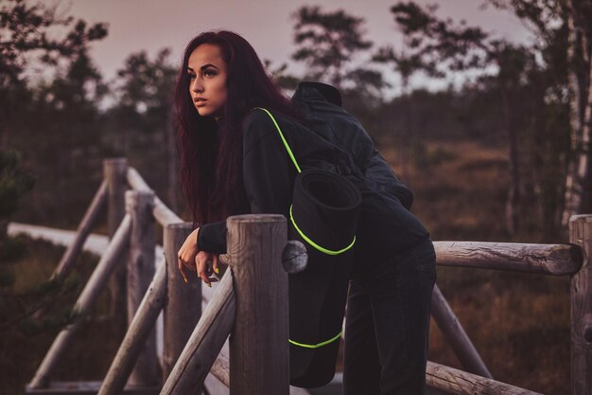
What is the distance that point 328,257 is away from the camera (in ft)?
6.35

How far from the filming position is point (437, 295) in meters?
3.54

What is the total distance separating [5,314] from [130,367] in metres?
1.44

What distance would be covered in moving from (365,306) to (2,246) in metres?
2.05

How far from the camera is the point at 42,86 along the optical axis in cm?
828

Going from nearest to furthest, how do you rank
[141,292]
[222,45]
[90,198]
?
[222,45] < [141,292] < [90,198]

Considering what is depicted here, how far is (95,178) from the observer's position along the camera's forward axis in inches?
966

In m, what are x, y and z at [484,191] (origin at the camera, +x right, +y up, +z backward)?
(5.85, 0.18, -21.06)

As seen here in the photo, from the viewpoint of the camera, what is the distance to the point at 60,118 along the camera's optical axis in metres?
21.5

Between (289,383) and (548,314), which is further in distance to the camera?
(548,314)

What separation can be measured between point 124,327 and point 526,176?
13.8 metres

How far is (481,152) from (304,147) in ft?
108

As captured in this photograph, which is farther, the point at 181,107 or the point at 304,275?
the point at 181,107

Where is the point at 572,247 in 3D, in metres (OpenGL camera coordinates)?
(0.96, -0.17, -2.35)

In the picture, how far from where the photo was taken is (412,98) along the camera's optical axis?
120 feet

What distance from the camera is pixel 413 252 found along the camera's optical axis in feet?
7.36

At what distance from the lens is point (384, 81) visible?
1008 inches

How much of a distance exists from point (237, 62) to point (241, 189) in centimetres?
45

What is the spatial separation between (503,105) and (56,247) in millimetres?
10319

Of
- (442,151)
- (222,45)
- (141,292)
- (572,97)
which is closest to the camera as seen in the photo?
(222,45)

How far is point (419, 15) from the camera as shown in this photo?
1611 cm

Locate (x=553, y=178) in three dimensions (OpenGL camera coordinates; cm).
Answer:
(443, 33, -1168)
